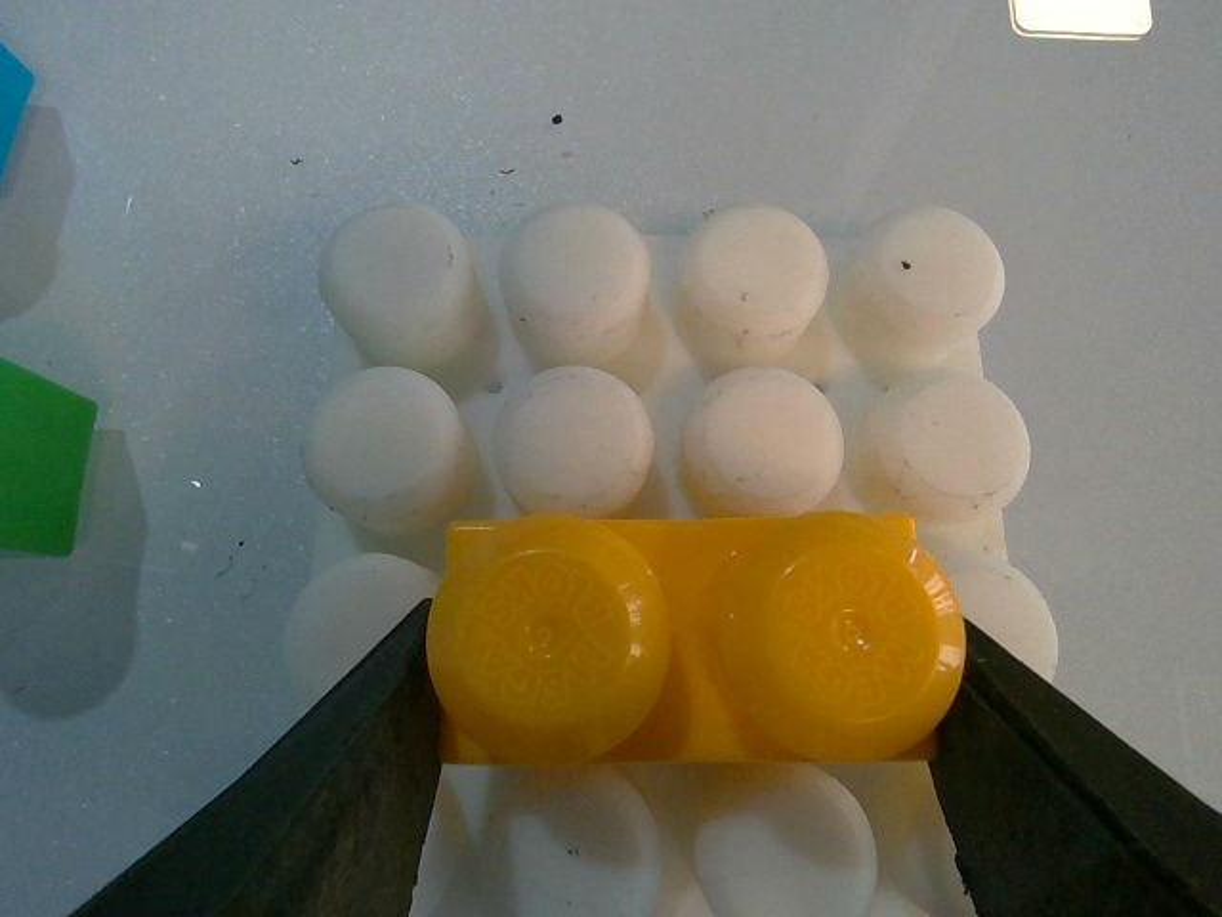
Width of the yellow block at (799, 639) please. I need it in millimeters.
28 mm.
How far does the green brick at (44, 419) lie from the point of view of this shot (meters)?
0.129 m.
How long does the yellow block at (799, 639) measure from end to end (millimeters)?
56 mm.
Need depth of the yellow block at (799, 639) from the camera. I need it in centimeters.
7.9 cm.
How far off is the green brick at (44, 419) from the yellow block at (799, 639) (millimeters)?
129 mm.
